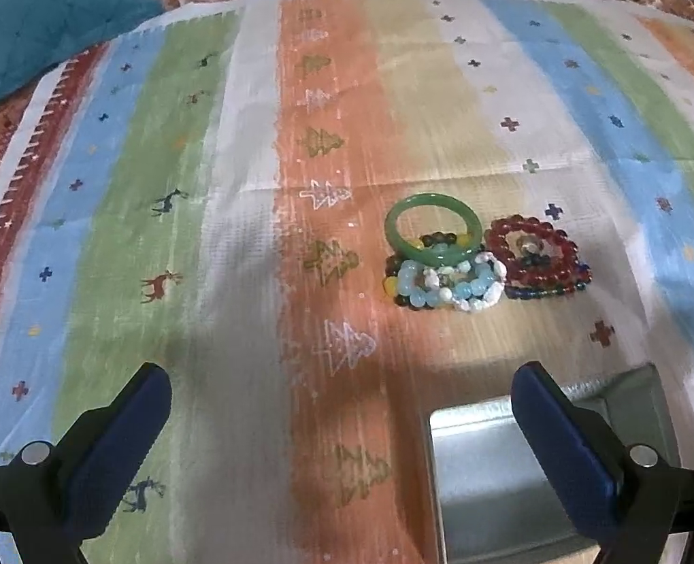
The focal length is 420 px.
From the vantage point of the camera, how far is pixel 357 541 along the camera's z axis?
21.1cm

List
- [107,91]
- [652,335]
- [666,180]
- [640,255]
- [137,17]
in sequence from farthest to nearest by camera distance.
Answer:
[137,17] > [107,91] > [666,180] > [640,255] > [652,335]

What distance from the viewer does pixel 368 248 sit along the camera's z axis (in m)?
0.31

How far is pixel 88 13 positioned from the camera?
1.591ft

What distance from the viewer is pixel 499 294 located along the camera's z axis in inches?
11.29

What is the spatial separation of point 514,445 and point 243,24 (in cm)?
59.9

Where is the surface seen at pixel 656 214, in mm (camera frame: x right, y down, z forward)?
(296, -58, 316)

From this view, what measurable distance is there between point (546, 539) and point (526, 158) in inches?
12.56

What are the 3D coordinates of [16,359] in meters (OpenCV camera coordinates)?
(-0.284, 0.073, 0.275)

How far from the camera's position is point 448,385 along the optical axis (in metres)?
0.26

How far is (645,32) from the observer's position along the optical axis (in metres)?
0.51

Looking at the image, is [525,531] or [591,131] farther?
[591,131]

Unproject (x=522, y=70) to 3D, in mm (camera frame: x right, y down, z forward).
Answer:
(213, -251, 426)

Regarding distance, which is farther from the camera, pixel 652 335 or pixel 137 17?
pixel 137 17

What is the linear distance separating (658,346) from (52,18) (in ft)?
2.92

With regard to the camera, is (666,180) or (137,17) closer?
(666,180)

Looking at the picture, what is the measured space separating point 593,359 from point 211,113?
1.400ft

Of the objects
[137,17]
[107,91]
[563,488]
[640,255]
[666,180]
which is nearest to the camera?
[563,488]

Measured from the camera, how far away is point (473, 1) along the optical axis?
52.4cm

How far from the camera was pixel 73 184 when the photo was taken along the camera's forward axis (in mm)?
375

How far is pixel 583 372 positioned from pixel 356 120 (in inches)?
11.98

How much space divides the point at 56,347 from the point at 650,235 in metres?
0.53

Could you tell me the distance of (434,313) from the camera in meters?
0.29
